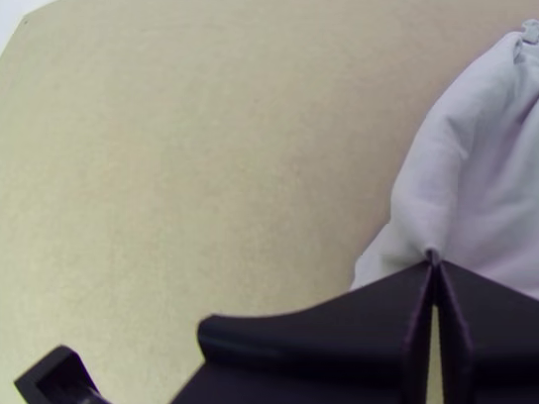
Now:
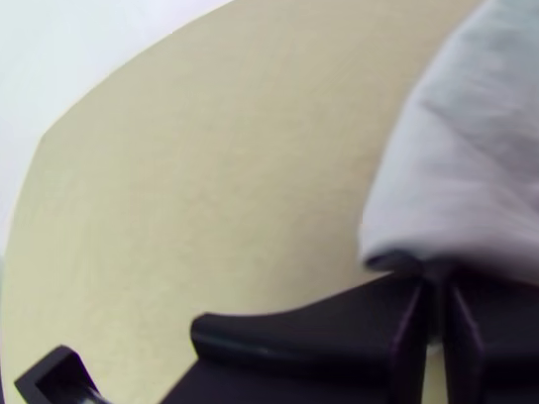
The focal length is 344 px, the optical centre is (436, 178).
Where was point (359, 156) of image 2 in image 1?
[298, 157]
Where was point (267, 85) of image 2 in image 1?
[245, 71]
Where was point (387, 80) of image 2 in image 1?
[332, 103]
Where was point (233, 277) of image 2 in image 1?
[198, 215]
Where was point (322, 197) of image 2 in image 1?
[268, 178]
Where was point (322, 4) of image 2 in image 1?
[306, 5]
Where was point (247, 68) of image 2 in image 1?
[233, 47]
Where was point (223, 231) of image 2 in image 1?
[195, 180]
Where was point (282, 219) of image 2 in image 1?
[239, 184]
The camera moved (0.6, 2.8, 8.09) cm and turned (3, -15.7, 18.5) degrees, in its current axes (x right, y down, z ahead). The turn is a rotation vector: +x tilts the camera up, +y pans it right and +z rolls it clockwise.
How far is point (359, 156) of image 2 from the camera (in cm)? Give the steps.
Match in image 1: (298, 157)
Lens distortion: too large to triangulate
Depth ≈ 15.5 cm
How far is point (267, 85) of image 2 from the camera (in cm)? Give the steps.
Match in image 1: (245, 71)
Lens distortion: too large to triangulate
Depth ≈ 19.3 cm
